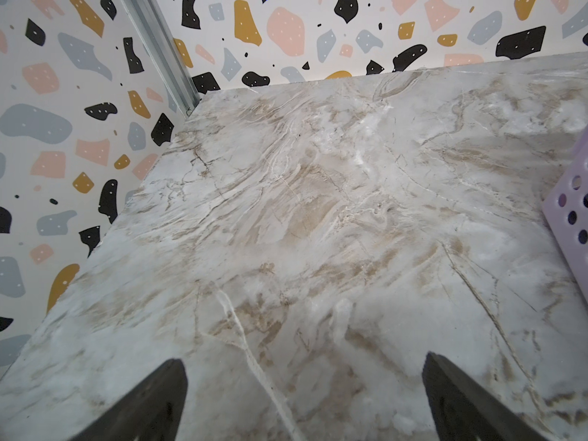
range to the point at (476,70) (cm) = 31.9
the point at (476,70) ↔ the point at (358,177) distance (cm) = 24.6
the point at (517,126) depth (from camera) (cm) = 23.8
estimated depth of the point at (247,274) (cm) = 20.0
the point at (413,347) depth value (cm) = 14.7
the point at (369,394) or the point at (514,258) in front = point at (369,394)
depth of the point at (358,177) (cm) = 24.0
